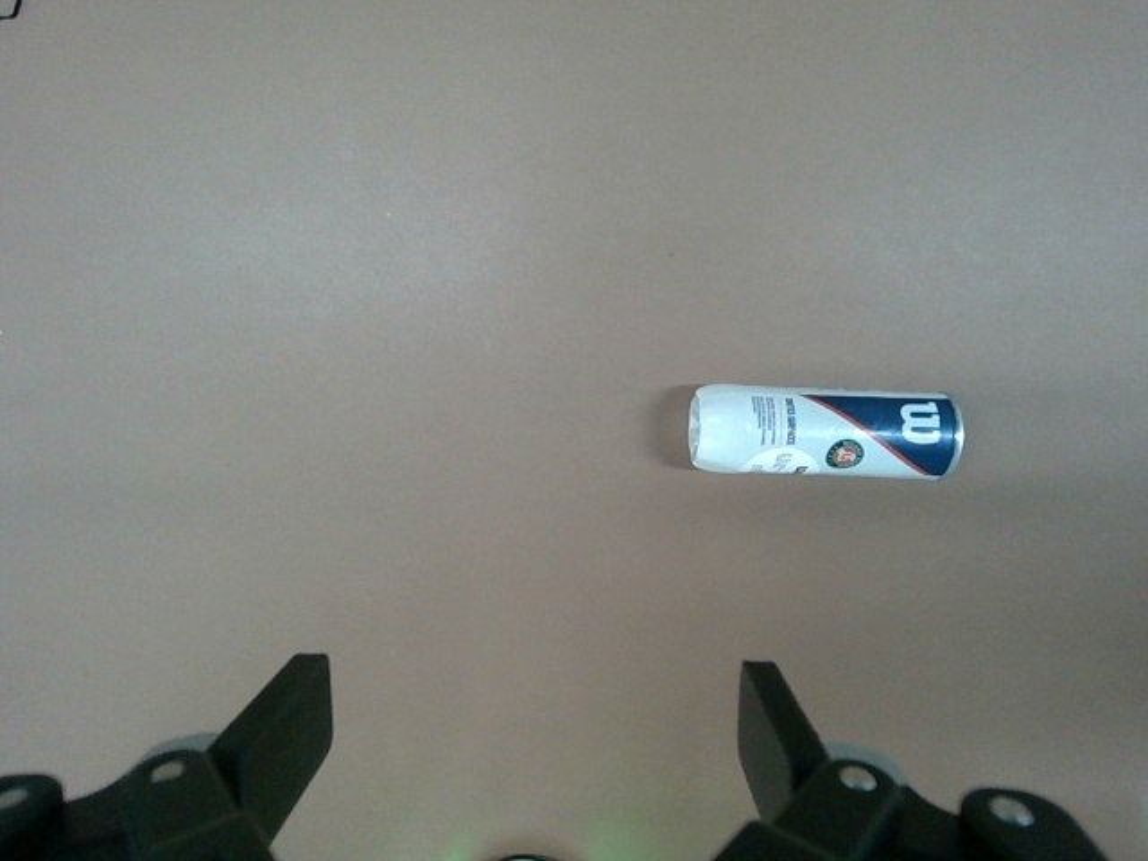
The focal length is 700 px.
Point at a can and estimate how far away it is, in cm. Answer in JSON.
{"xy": [747, 429], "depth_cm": 55.4}
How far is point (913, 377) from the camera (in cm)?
61.7
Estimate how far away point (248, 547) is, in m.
0.651
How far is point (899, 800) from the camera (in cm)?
10.0
